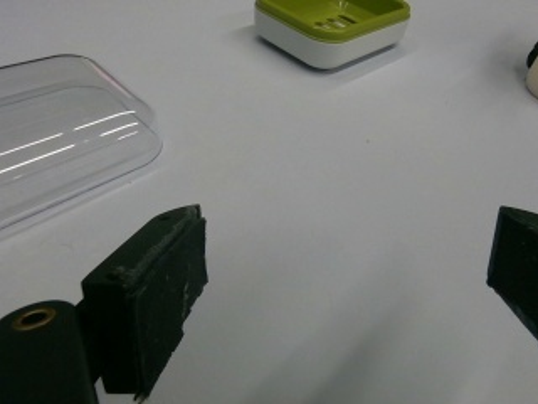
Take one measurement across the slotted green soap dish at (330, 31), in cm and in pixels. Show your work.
True size ~ 13.3 cm
Edge pixels: (259, 34), (402, 34)
Size in pixels = 402 - 259 = 143 px
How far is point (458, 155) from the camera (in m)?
0.26
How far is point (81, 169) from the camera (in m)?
0.20
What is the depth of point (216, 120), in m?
0.24
